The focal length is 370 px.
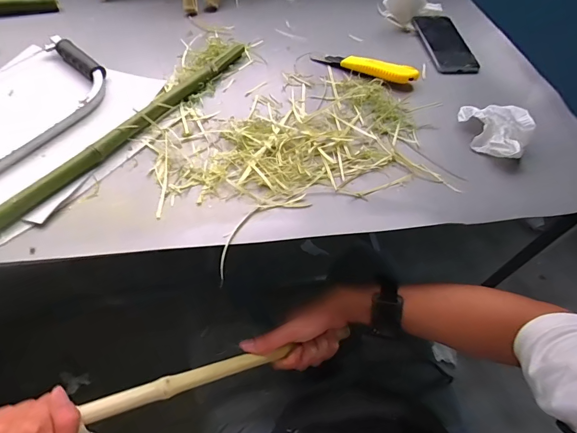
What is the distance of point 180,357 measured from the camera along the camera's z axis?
1.06 meters

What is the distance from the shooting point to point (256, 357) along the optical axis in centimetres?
43.7

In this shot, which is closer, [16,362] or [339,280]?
[339,280]

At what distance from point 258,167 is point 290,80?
197 millimetres

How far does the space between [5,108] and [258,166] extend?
352 mm

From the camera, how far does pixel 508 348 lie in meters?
0.41

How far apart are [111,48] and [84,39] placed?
0.153ft

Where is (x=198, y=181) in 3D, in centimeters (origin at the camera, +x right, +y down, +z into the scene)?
(-10.9, -4.2, 45.3)

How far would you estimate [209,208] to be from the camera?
16.83 inches

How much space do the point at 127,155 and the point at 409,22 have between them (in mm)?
567

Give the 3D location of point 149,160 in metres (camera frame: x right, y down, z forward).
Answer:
(-0.177, -0.071, 0.473)

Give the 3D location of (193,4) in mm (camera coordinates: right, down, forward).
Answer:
(-173, -385, 675)

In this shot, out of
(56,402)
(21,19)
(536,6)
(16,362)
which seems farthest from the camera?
(16,362)

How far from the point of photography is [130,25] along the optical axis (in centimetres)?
68.7

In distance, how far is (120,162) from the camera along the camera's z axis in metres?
0.47

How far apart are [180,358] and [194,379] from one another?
2.357 feet

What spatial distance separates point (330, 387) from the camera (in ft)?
1.83

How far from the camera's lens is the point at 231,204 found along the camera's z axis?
432 mm

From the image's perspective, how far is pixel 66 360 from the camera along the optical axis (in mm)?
1079

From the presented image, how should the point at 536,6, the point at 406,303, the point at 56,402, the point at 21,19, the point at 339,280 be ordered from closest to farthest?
the point at 56,402, the point at 406,303, the point at 536,6, the point at 21,19, the point at 339,280

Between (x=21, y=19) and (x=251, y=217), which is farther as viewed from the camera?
(x=21, y=19)

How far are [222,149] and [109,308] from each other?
852 mm
